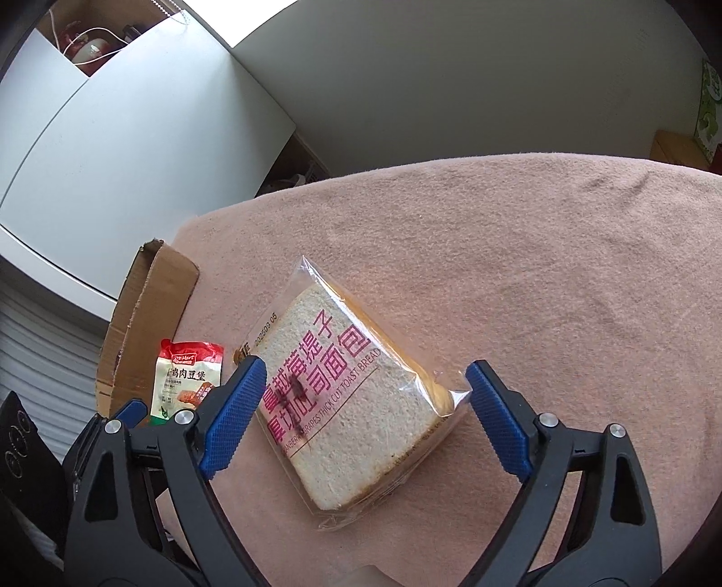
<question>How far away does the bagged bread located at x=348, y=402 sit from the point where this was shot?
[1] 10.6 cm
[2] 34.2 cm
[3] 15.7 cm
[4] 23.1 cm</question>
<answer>1</answer>
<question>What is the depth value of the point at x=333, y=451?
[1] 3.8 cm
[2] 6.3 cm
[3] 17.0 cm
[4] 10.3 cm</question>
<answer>4</answer>
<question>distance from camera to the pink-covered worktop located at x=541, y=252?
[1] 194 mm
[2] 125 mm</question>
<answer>2</answer>
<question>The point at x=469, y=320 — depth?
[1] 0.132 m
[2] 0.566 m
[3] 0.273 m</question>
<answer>1</answer>
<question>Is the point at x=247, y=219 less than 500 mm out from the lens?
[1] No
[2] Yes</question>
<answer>2</answer>
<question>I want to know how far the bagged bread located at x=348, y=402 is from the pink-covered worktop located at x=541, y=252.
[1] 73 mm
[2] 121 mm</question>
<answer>2</answer>
